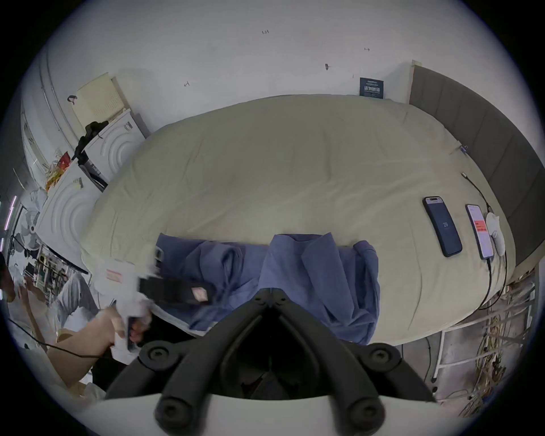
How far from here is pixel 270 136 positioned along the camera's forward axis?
49.6 cm

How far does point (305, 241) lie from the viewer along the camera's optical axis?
0.717 feet

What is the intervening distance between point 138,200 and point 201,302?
497 millimetres

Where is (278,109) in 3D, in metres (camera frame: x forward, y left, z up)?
(0.663, -0.028, 0.526)

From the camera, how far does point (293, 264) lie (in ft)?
0.657

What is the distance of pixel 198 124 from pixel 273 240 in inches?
35.40

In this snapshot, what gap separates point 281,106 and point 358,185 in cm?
62.6

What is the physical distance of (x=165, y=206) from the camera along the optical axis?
1.320ft

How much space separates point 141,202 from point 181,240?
1.106 feet

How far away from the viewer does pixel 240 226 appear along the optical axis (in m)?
0.320

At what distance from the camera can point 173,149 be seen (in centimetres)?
63.2

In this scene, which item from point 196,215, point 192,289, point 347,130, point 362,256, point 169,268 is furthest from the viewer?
point 347,130

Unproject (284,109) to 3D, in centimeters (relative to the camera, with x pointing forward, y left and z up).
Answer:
(64.5, -5.7, 51.0)

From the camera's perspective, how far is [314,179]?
35.4 cm

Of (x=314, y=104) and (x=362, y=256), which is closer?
(x=362, y=256)

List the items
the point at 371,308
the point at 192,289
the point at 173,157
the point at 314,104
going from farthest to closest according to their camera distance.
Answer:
the point at 314,104, the point at 173,157, the point at 192,289, the point at 371,308

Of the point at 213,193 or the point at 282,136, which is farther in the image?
the point at 282,136

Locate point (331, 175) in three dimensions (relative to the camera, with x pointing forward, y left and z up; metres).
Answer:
(0.352, -0.137, 0.099)

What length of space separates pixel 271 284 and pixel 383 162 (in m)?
0.406

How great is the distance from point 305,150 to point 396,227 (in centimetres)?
30.3

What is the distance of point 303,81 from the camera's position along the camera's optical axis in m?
0.778

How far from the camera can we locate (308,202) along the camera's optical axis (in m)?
0.324

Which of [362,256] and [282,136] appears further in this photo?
[282,136]
